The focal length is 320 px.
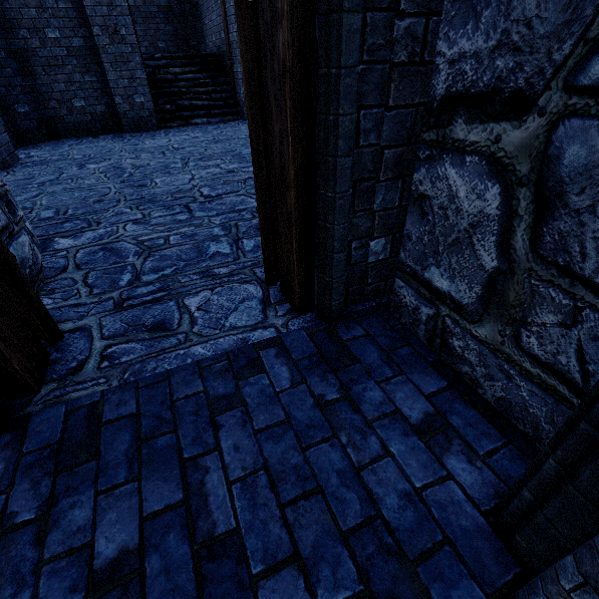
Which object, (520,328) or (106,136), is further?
(106,136)

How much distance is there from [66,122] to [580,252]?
12.1 meters

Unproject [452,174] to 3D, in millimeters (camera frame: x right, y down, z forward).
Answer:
(747, -614, 1604)

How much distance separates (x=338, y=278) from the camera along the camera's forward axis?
2.08 meters

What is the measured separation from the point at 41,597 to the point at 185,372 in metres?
1.08

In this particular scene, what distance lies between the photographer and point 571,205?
1177 mm

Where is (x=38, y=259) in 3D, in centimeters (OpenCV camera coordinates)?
(-239, -36, 288)

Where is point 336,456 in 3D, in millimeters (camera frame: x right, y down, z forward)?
(177, 754, 1540)

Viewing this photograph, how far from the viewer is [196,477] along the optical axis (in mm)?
1472

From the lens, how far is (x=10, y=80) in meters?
7.95

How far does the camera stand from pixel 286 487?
1.43m

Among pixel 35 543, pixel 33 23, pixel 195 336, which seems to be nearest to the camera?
pixel 35 543

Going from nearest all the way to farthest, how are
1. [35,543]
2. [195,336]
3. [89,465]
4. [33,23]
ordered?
[35,543]
[89,465]
[195,336]
[33,23]

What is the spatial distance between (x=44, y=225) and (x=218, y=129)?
22.2 feet

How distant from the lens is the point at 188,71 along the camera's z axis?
11.2 meters

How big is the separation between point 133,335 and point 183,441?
3.27 feet

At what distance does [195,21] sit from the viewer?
44.3ft

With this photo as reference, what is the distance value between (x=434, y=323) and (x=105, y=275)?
2.83 metres

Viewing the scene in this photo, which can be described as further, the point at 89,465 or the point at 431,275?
the point at 431,275

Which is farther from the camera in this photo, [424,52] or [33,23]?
[33,23]

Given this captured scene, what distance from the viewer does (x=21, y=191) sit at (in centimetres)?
521

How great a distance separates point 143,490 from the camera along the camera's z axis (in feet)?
4.69

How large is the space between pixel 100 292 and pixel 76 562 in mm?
2040
